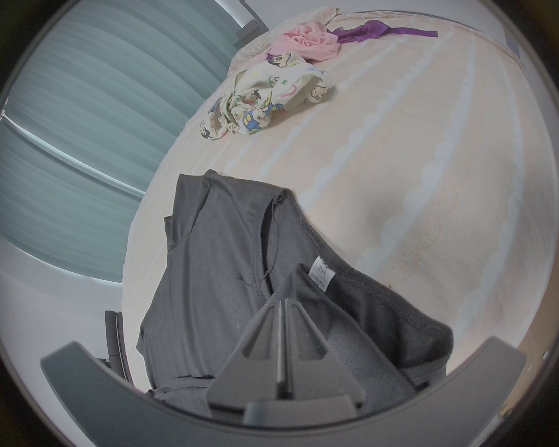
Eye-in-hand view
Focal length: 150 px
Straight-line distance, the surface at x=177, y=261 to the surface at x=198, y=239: 6.5 centimetres.
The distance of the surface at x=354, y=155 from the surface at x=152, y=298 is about 48.4 centimetres.
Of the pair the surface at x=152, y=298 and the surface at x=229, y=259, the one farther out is the surface at x=152, y=298.
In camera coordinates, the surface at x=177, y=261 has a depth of 22.1 centimetres.
